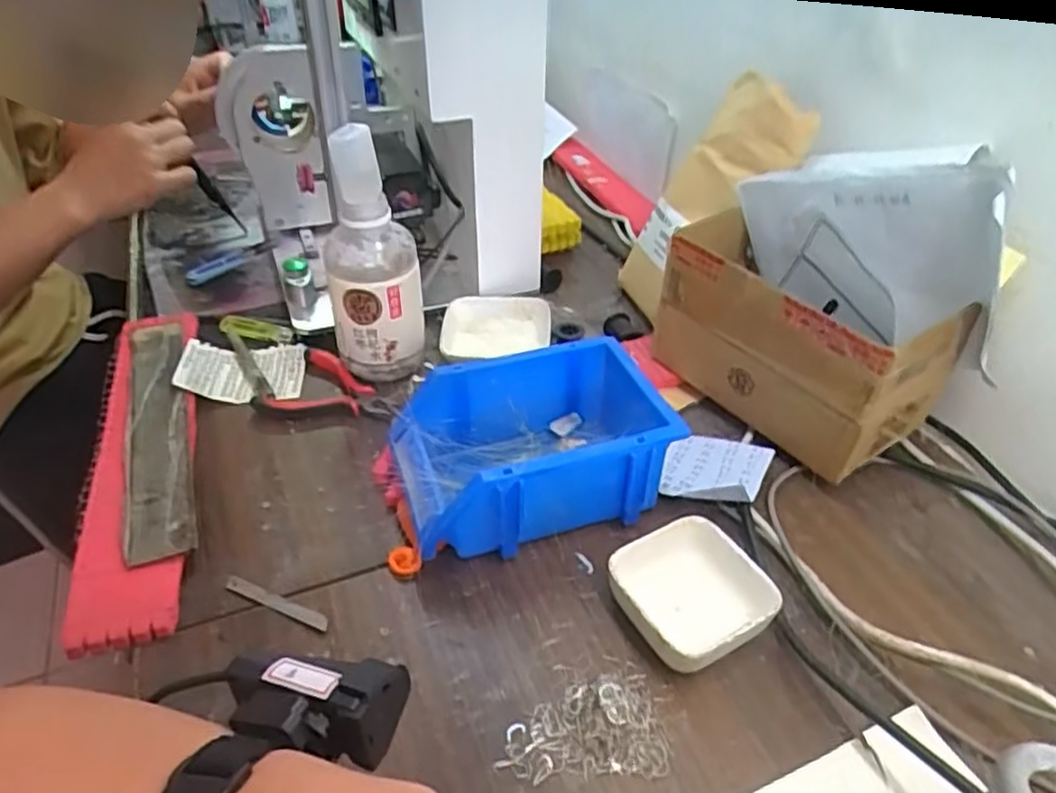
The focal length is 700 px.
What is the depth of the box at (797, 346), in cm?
56.0
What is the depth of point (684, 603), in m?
0.417
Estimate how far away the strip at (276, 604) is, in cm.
43.8
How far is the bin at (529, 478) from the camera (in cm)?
49.4
